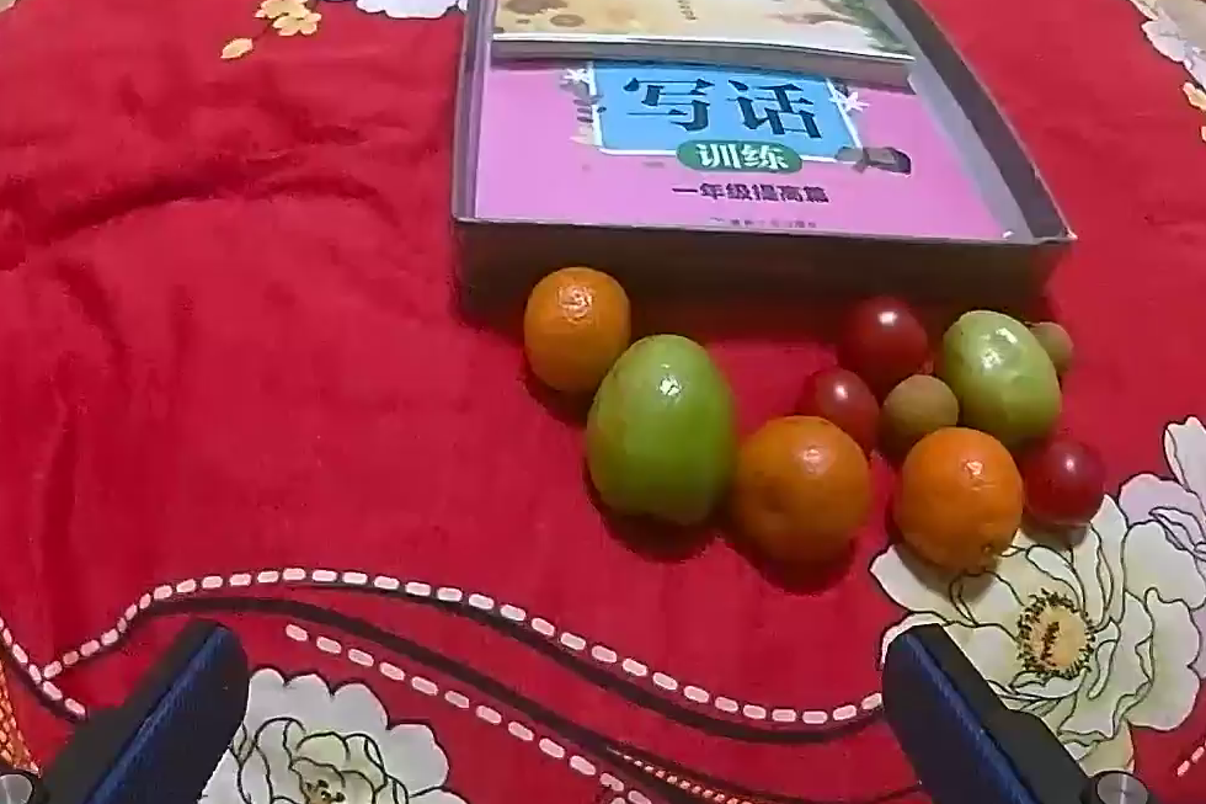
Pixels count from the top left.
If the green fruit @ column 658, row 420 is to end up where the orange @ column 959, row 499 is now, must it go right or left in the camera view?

right

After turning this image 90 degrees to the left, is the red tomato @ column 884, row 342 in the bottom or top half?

top

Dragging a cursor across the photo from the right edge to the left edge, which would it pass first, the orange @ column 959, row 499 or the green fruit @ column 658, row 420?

the orange

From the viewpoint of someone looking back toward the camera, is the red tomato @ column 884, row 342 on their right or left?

left

